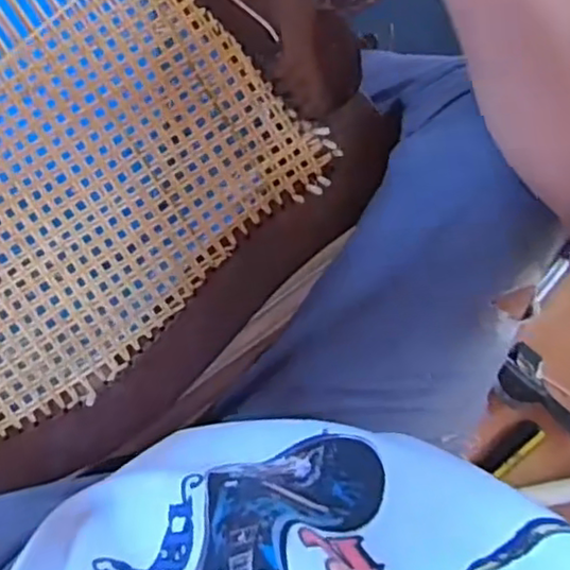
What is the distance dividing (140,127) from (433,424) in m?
0.307

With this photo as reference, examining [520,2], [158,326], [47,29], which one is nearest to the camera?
[520,2]

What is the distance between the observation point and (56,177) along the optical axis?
0.498 meters

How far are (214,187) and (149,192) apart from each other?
0.172 feet

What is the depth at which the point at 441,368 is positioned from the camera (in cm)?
49.9

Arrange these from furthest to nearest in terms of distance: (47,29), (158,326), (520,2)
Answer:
(158,326), (47,29), (520,2)

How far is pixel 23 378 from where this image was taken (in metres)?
0.531

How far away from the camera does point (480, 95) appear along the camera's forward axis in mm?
419

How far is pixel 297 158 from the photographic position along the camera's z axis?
538 mm

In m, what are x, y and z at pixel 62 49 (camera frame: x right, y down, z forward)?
(-0.170, -0.179, 0.475)

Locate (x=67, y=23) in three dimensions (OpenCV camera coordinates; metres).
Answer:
(-0.165, -0.197, 0.470)

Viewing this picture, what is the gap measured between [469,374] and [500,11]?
24.9 centimetres

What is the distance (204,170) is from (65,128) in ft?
0.370

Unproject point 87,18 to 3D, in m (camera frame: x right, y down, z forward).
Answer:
(-0.150, -0.202, 0.473)

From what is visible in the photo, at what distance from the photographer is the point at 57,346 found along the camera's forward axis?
53.1 cm

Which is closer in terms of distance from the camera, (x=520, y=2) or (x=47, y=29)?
(x=520, y=2)

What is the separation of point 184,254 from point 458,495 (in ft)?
0.932

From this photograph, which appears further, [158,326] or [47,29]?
[158,326]

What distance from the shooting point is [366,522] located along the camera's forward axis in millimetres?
342

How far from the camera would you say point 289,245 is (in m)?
0.578

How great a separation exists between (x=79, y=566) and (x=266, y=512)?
12.4cm

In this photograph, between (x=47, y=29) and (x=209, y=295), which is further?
(x=209, y=295)

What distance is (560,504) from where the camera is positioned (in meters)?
0.766
